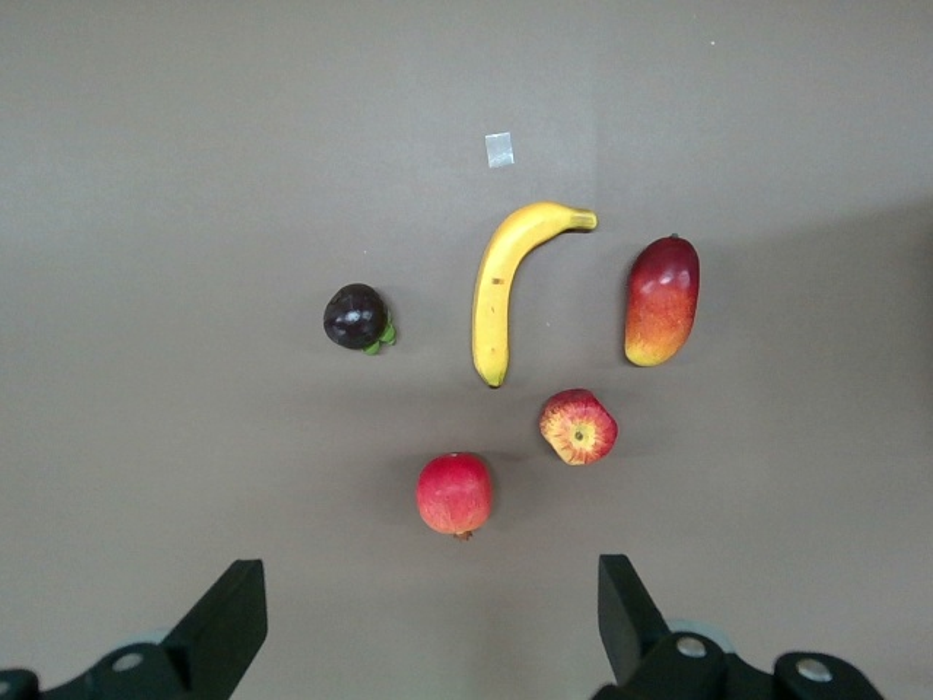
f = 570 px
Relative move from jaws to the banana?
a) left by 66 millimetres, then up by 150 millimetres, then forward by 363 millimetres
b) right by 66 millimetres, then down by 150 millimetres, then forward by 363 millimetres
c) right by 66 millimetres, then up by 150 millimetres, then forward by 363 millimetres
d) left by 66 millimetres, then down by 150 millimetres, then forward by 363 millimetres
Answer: c)
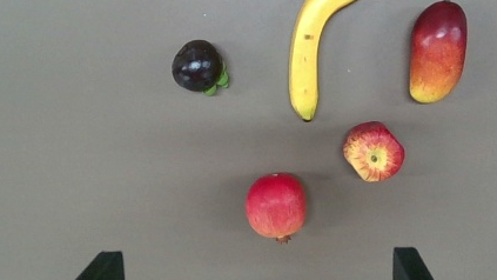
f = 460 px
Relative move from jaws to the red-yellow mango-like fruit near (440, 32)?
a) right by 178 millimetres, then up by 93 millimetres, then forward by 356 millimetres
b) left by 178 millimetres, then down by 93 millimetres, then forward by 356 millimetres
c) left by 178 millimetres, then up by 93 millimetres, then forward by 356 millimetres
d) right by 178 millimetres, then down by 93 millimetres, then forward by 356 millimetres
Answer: a)
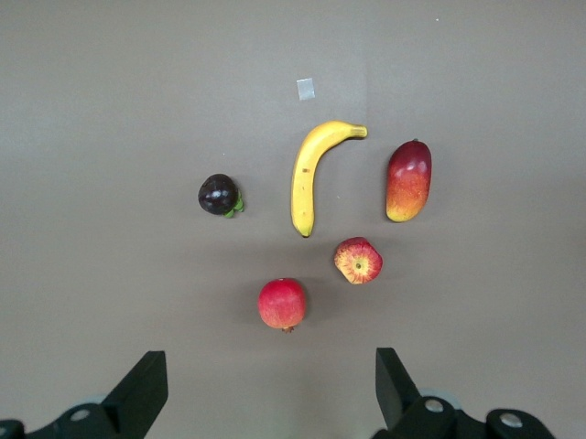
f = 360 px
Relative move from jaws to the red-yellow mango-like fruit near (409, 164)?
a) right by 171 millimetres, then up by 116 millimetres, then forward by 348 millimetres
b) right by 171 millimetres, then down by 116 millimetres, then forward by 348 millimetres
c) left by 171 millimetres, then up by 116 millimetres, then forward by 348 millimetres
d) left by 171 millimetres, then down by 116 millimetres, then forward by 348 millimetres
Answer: a)
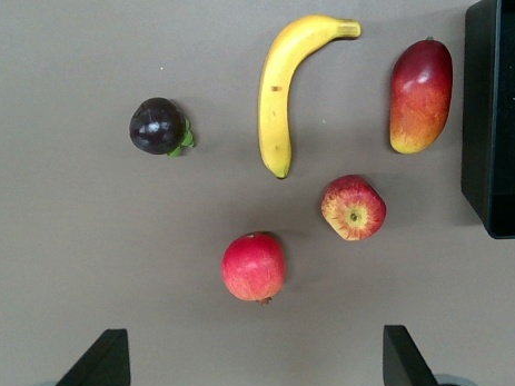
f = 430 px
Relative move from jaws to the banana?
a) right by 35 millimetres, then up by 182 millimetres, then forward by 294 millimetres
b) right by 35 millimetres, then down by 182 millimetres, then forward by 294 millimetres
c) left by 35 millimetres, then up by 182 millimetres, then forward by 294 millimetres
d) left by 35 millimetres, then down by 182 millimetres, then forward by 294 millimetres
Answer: a)
